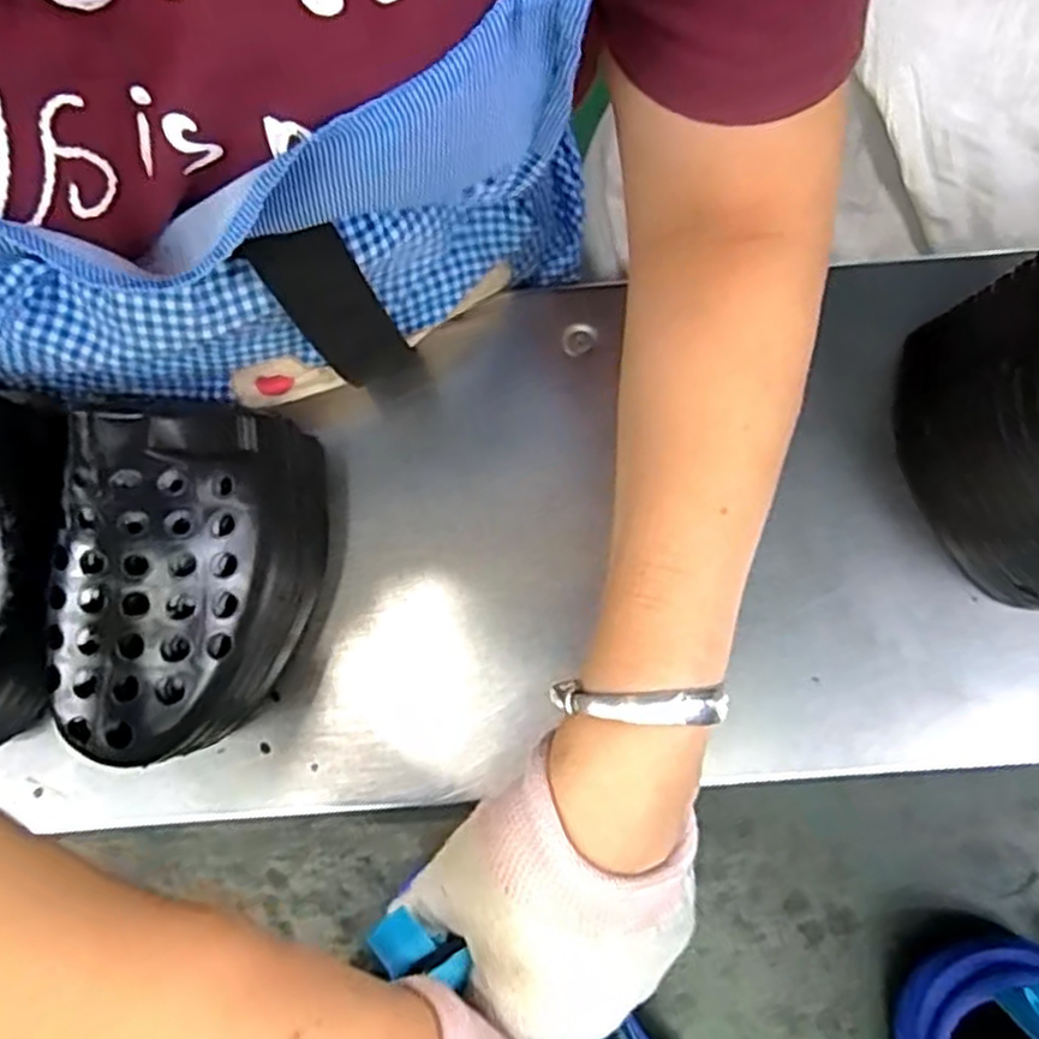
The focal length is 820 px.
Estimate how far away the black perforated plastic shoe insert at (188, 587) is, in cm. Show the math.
Edge pixels: (186, 405), (186, 756)
Physical span ≈ 13.8 cm
Span in pixels = 756 - 405 = 351 px
Distance = focal length * physical span / span in pixels = 820 * 13.8 / 351 = 32.2 cm
